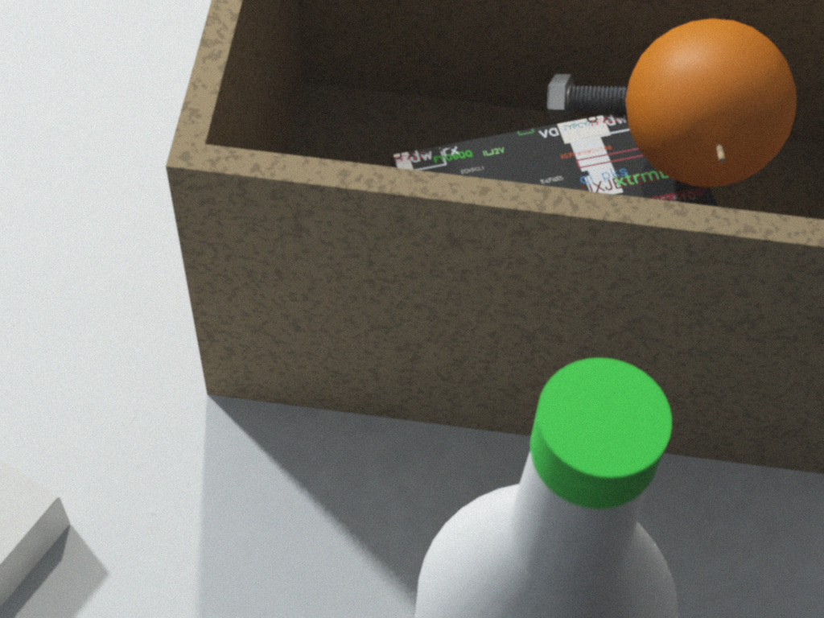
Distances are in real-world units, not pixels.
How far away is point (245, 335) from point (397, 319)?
0.071 meters

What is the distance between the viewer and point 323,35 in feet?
2.399

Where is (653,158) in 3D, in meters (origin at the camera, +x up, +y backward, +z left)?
(0.063, -0.605, -0.100)

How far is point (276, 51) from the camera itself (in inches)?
26.26

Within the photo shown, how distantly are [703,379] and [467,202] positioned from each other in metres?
0.145

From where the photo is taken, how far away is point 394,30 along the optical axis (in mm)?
722

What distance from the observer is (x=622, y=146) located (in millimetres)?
650

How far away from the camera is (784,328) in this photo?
1.837ft

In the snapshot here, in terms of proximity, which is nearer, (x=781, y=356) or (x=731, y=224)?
(x=731, y=224)

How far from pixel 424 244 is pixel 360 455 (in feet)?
0.473

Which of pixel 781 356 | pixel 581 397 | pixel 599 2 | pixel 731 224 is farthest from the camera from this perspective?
pixel 599 2

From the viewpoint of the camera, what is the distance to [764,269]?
529 millimetres

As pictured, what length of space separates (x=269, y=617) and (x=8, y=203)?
0.253 metres

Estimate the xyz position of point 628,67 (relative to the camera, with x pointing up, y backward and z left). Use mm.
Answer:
(120, -722, -107)

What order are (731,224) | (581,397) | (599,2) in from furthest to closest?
(599,2) > (731,224) > (581,397)

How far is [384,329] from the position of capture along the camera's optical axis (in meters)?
0.598

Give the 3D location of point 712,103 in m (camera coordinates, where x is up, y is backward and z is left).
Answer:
(0.081, -0.578, -0.119)

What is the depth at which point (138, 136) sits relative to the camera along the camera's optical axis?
29.31 inches

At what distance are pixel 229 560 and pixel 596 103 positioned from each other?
10.20 inches

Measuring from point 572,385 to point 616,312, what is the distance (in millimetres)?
240

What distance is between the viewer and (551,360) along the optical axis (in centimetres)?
60.2

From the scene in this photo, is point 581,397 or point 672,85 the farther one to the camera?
point 672,85
